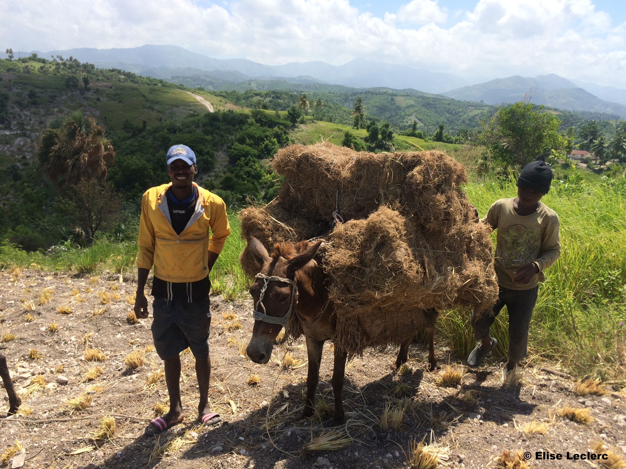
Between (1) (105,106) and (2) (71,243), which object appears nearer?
(2) (71,243)

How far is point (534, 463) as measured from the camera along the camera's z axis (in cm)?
268

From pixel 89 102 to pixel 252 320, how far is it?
89.1 m

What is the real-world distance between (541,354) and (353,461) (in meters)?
3.07

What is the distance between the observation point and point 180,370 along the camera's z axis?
129 inches

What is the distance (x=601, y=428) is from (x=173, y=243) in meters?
4.21

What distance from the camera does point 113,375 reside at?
14.0 feet

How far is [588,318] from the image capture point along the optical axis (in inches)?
170

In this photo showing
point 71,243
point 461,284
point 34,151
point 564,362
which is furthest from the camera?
point 34,151

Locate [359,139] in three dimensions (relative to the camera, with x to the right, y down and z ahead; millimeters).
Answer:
(8786, -18186, 64375)

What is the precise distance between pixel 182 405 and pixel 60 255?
8132mm

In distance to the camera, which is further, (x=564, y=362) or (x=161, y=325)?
(x=564, y=362)

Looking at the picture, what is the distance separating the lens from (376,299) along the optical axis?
2.53 m

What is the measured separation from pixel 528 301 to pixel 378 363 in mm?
1915

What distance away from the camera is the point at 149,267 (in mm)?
3059

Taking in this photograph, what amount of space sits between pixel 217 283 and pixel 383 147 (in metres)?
62.0

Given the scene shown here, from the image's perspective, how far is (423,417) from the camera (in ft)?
11.0

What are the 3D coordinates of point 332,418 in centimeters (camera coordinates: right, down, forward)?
(19, 182, 332)

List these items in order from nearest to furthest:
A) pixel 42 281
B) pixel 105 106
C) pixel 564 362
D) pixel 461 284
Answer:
1. pixel 461 284
2. pixel 564 362
3. pixel 42 281
4. pixel 105 106

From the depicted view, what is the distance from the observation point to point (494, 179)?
770cm

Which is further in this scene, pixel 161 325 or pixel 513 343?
pixel 513 343

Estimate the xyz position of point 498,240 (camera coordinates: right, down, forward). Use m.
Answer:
(1.98, 0.07, 3.60)

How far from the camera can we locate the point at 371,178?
3301mm
